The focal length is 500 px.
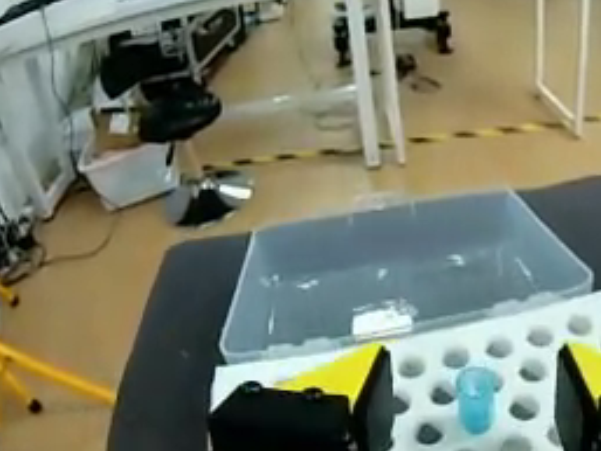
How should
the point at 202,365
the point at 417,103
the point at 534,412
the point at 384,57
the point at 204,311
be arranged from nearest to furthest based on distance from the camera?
1. the point at 534,412
2. the point at 202,365
3. the point at 204,311
4. the point at 384,57
5. the point at 417,103

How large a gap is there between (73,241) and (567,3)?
3774 mm

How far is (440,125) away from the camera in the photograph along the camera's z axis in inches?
78.64

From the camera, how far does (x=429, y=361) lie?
0.445 feet

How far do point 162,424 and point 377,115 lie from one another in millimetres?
2049

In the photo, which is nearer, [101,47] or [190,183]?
[190,183]

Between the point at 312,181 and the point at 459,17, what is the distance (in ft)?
7.30

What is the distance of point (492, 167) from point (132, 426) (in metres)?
1.67

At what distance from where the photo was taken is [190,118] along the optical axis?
1.63 metres

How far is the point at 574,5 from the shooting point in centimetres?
317.4

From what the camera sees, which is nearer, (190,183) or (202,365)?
(202,365)

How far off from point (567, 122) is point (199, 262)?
1927mm

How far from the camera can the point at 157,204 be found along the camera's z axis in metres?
1.96

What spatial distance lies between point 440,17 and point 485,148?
4.207 feet

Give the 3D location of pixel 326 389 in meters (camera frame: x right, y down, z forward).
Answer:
(0.004, 0.033, 0.098)

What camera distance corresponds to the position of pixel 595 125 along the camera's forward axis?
1.73m

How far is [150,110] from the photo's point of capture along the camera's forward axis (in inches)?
66.81

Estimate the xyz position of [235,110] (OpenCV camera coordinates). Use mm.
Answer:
(-296, -474, 2097)

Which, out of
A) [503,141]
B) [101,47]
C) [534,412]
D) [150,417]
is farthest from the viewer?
[101,47]

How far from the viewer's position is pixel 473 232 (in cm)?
23.3

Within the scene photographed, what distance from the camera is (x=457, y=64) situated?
2.51m

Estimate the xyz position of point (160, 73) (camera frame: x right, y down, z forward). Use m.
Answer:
(-0.896, -0.861, 2.849)

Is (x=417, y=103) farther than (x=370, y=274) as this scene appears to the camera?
Yes
